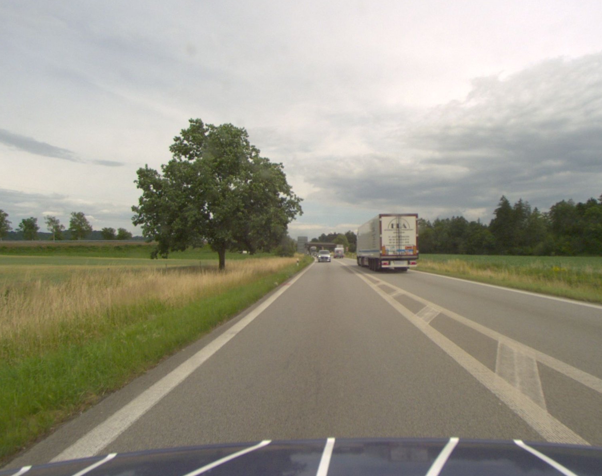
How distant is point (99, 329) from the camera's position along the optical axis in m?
8.19

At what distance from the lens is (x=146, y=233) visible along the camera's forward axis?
987 inches

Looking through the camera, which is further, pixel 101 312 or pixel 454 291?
pixel 454 291

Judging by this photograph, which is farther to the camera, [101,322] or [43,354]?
[101,322]

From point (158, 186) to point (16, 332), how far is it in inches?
787

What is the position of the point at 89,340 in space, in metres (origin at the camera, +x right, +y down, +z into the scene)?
(-4.36, 2.14, 7.90)

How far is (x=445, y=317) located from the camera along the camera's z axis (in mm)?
8493

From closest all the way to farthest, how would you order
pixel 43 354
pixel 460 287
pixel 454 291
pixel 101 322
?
pixel 43 354 → pixel 101 322 → pixel 454 291 → pixel 460 287

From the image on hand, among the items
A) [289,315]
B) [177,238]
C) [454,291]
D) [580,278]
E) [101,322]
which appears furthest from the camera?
[177,238]

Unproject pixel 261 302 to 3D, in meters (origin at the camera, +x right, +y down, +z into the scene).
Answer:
(-1.29, 2.17, 12.34)

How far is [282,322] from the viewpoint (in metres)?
8.81

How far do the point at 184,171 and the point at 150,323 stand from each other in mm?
17783

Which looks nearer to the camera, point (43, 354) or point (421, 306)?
point (43, 354)

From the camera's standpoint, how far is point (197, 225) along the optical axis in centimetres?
2982

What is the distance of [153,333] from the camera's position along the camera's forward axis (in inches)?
296

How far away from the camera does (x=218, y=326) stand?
815 cm

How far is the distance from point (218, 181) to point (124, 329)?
57.5 feet

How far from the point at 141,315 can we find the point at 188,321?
2.09 metres

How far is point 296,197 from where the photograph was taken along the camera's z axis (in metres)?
30.3

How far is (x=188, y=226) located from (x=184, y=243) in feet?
6.18

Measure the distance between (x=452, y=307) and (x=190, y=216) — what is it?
741 inches

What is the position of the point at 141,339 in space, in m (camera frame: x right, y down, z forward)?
(-2.96, 1.92, 7.08)

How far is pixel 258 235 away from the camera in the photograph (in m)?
25.5
